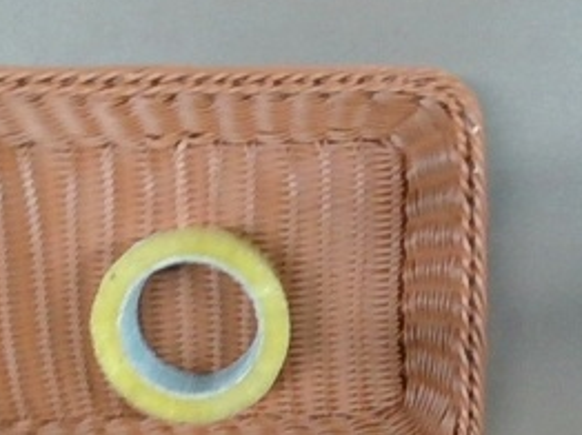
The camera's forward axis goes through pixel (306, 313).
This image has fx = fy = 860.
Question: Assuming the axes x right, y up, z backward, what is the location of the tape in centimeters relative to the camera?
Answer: [-7.8, -4.7, -50.5]

